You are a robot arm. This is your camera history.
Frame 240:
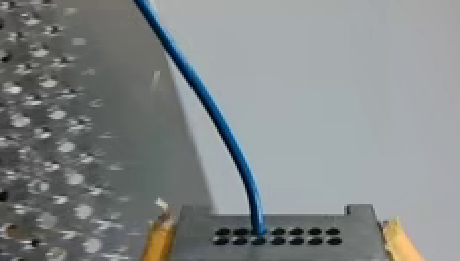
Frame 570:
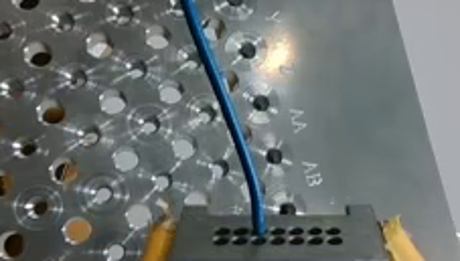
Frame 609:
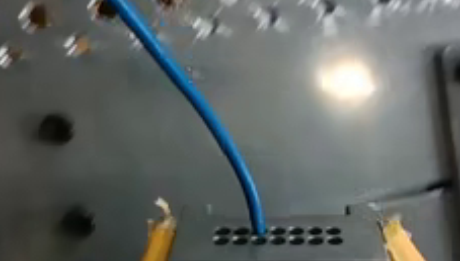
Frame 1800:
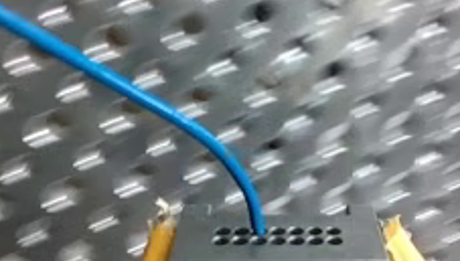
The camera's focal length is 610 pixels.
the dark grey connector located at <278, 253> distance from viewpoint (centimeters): 12.0
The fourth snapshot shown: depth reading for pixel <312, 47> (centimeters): 17.1
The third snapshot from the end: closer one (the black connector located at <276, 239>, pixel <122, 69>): black connector located at <276, 239>
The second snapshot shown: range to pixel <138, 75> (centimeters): 21.4
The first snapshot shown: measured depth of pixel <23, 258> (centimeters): 33.9
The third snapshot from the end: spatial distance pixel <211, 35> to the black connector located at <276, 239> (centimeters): 11.4
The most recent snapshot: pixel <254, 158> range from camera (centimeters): 18.1
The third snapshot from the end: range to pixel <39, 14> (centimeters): 21.2
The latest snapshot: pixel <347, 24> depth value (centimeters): 17.0
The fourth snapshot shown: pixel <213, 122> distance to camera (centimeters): 17.5
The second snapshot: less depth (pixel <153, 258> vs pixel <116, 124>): pixel <153, 258>
